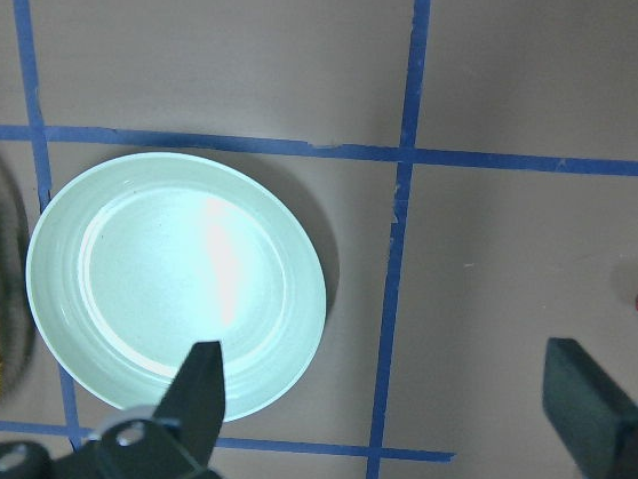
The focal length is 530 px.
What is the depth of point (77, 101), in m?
0.34
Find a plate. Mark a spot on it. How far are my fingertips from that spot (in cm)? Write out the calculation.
Where the fingertips would meet: at (382, 354), depth: about 15.9 cm
Plate: at (164, 252), depth: about 36.1 cm
Forward = object depth - fingertip depth = 36.1 - 15.9 = 20.2 cm
Right of the fingertips: about -13.3 cm
Down from the fingertips: about -2.0 cm
Straight-line distance = sqrt(forward^2 + right^2 + down^2) = sqrt(20.2^2 + (-13.3)^2 + (-2.0)^2) = 24.3 cm
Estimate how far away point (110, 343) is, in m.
0.38
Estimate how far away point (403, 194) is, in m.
0.35
